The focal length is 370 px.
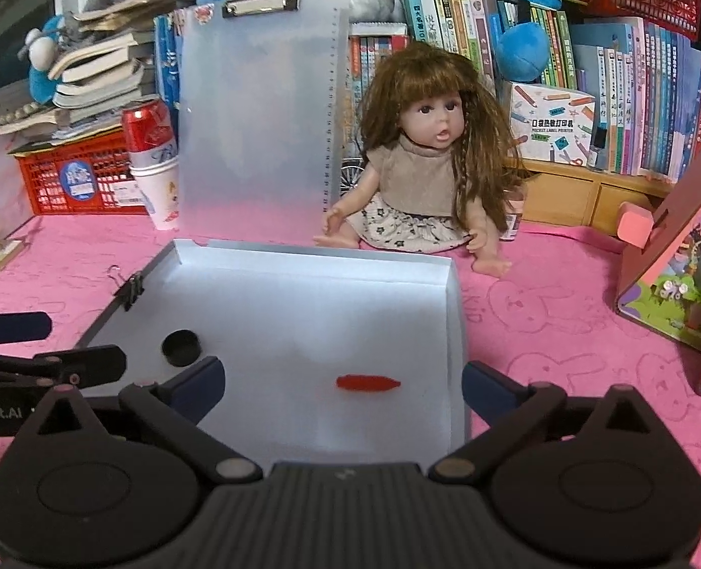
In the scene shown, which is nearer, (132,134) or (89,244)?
(132,134)

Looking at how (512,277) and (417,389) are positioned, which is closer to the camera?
(417,389)

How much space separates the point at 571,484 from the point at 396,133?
377 millimetres

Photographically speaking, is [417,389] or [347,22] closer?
[417,389]

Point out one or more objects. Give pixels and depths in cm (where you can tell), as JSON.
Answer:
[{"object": "shallow white box", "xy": [301, 293], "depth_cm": 35.2}, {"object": "black round cap", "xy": [180, 346], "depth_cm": 28.3}, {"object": "translucent clipboard", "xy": [256, 122], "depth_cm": 41.5}, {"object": "doll", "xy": [427, 157], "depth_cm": 37.3}, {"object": "pink toy house", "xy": [693, 242]}, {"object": "black binder clip", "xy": [132, 288], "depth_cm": 31.4}]

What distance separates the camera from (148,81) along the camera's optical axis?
414mm

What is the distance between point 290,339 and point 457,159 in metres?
0.248

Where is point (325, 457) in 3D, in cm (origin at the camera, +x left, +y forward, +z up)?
(1.6, 22.2, -11.1)

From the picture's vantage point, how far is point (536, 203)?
44.4 centimetres

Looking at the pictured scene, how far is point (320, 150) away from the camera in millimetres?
410

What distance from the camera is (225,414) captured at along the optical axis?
0.807ft

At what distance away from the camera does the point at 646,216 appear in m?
0.295

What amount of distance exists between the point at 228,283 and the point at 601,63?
1.722ft

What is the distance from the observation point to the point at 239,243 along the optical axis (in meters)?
0.380

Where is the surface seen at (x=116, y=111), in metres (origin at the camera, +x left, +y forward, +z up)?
(0.331, 0.414, 0.241)

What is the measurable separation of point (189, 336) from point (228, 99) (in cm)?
30.1

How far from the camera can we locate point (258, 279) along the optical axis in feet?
1.213

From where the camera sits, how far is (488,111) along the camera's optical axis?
1.129 ft
